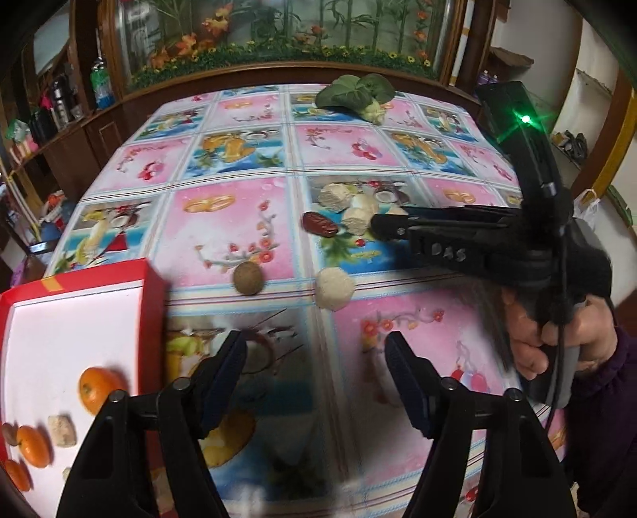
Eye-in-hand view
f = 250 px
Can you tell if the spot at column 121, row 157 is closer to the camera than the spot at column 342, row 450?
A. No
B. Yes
A

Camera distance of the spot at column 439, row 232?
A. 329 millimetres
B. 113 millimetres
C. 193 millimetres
B

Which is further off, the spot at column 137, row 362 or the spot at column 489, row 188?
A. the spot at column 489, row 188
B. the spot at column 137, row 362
A

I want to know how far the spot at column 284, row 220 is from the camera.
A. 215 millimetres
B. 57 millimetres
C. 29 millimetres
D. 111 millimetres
A

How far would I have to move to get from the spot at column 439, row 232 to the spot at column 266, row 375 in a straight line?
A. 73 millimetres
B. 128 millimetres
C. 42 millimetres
B

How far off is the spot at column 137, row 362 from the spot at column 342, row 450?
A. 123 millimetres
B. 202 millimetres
A

